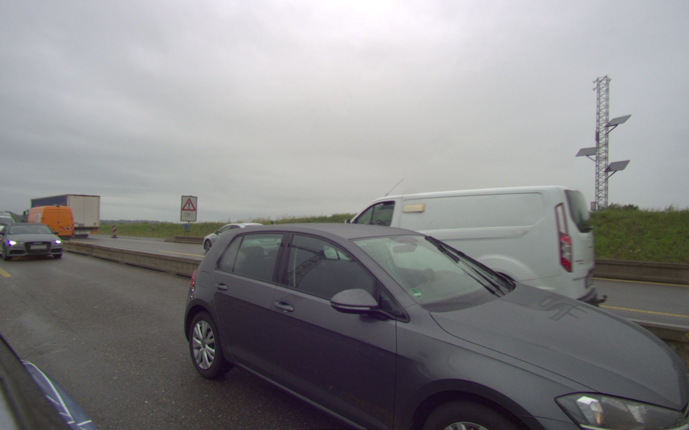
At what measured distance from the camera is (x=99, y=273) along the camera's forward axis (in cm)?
1067

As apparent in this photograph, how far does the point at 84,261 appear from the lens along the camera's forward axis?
13990 mm

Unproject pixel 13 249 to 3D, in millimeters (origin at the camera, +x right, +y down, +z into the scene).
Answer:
(-12364, 1307, 13583)

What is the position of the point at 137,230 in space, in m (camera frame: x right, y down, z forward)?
(-28.74, 2.41, 51.17)

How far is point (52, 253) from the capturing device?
14.4m

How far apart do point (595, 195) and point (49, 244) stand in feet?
58.8

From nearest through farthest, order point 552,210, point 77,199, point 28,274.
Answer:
point 552,210 < point 28,274 < point 77,199

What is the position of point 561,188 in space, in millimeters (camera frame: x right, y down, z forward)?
(2887, -317, 4640)

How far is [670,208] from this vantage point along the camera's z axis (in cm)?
393

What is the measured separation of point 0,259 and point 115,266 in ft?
17.7

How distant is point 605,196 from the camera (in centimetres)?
431

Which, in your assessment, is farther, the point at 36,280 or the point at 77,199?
the point at 77,199

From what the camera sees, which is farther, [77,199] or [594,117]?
[77,199]

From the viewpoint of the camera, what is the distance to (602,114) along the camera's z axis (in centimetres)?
425

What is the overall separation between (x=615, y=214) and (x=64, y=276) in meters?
12.6

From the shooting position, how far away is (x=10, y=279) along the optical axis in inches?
381

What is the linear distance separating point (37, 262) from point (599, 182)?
17.6m

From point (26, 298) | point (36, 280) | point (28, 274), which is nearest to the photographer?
point (26, 298)

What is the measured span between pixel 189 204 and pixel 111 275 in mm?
19700

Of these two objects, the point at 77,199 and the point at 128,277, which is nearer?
the point at 128,277

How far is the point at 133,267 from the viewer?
12.2 meters

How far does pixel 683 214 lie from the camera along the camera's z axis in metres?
3.86

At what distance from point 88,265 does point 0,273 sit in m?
2.39
